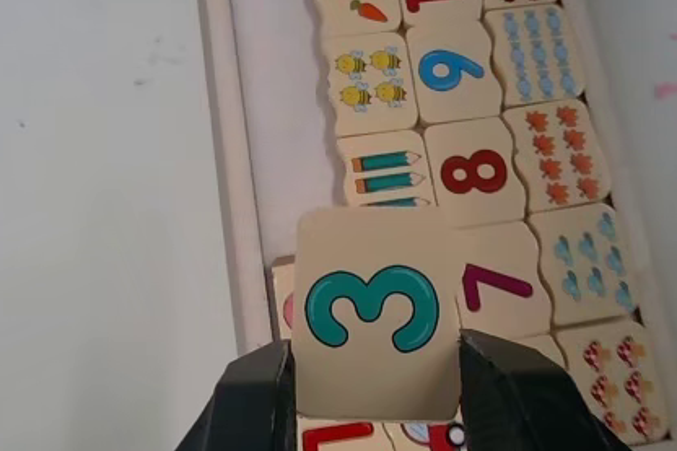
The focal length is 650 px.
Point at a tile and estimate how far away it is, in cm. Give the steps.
Pixel: (585, 261)
Edges: (572, 208), (593, 319)
Size in the image = √((593 - 572)² + (319 - 208)²) = 113 px
Real size ≈ 3.6 cm
Depth = focal length · real size / size in the image = 650 · 3.6 / 113 = 20.7 cm
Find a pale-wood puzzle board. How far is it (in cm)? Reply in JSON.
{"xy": [280, 158], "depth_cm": 21.0}
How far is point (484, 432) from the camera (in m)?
0.09
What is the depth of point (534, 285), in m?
0.20
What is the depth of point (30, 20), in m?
0.22
